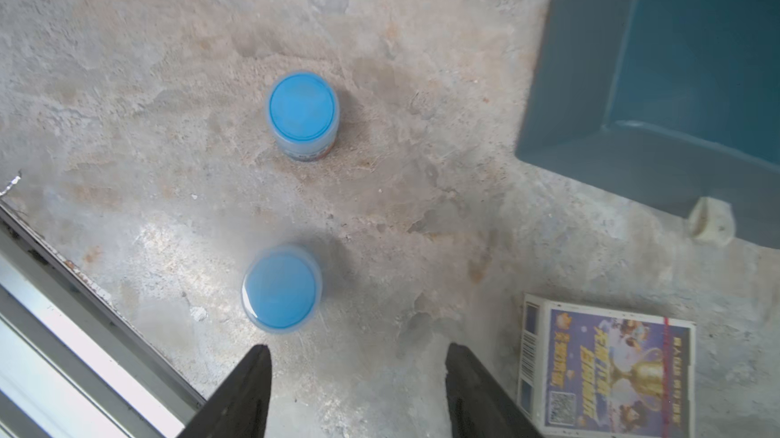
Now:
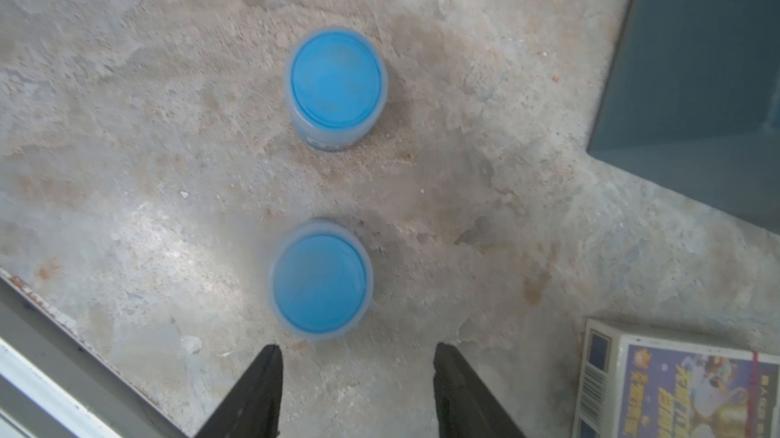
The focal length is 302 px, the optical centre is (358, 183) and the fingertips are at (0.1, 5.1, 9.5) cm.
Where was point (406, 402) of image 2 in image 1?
[372, 364]
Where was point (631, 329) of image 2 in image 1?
[558, 299]
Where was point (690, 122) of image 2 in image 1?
[574, 127]
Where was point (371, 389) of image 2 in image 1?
[342, 352]
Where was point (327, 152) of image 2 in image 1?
[303, 161]
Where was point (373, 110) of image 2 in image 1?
[329, 127]
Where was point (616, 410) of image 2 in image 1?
[544, 365]
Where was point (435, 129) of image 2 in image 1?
[388, 142]
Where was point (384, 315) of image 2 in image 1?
[351, 290]
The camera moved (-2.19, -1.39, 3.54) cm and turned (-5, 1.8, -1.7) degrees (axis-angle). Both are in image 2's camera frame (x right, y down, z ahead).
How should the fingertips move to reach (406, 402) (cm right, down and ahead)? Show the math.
In image 1: (372, 364)
Lens distortion: small
Without the rotation = (372, 364) rotated by (5, -1.8, 1.7) degrees = (357, 330)
Disparity in y = 330 - 402 = -72 px
Pixels from centre = 330 - 183 = 147 px
Depth = (focal length * move down - pixels from centre * move ahead) / disparity = (302 * (-1.39) - 147 * 3.54) / (-72) = (-419.78 - 520.38) / (-72) = -940.16 / (-72) = 13.1 cm
Right of the camera ≈ 2.1 cm
Down from the camera ≈ 8.9 cm
Offset = (right, down, depth) - fingertips = (2.1, 8.9, 13.1) - (0.1, 5.1, 9.5) = (2.0, 3.8, 3.6) cm
Would closing now pinch that exact spot? no
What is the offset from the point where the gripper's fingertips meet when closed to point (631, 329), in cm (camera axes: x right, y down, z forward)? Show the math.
In image 1: (558, 299)
Lens distortion: small
Without the rotation = (558, 299) rotated by (5, -1.8, 1.7) degrees = (536, 273)
Disparity in x = 536 - 631 = -95 px
Pixels from centre = 536 - 358 = 178 px
Depth = (focal length * move right - pixels from centre * move ahead) / disparity = (302 * (-2.19) - 178 * 3.54) / (-95) = (-661.38 - 630.12) / (-95) = -1291.5 / (-95) = 13.6 cm
Right of the camera ≈ 12.4 cm
Down from the camera ≈ 6.1 cm
Offset = (right, down, depth) - fingertips = (12.4, 6.1, 13.6) - (0.1, 5.1, 9.5) = (12.3, 1.0, 4.1) cm
Would closing now pinch that exact spot? no
